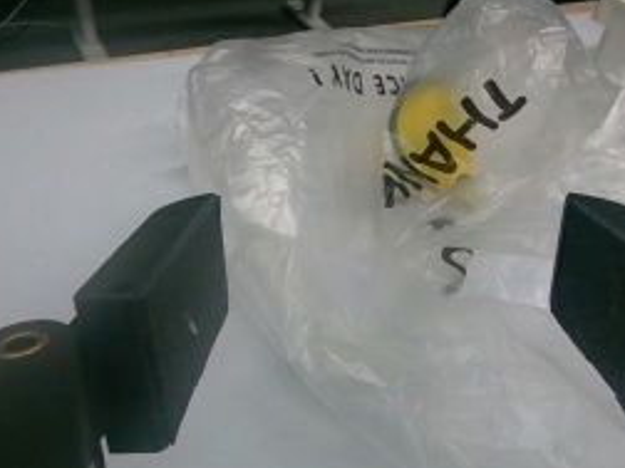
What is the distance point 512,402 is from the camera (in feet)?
0.67

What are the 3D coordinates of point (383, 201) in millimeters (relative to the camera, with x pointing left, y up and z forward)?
(-38, 17, 282)

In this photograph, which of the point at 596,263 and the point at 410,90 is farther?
the point at 410,90

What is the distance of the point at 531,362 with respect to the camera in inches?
8.86

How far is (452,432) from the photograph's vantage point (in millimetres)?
189

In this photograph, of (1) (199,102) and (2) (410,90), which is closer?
(1) (199,102)

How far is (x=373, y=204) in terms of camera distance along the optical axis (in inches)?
11.15

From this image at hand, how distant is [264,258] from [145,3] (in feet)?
6.58

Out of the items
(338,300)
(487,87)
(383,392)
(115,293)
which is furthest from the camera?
(487,87)

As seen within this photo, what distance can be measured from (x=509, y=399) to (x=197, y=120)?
18.5 cm

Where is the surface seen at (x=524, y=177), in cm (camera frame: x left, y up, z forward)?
(-11.5, 3.1, 28.3)

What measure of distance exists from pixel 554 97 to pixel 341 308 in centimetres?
15.4

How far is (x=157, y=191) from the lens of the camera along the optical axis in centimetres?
30.4

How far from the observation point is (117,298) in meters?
0.07

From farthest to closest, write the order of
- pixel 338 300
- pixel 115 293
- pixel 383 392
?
pixel 338 300 > pixel 383 392 > pixel 115 293

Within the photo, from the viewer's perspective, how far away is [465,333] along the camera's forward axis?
0.22m

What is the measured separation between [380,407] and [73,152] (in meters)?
0.23

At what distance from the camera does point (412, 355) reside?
20.9cm

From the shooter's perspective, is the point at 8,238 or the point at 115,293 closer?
the point at 115,293

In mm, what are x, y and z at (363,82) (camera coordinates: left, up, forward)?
(-30, 86, 309)

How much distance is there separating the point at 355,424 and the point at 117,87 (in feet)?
0.94

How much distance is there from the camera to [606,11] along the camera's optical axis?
16.46 inches

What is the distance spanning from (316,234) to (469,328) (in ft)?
0.25
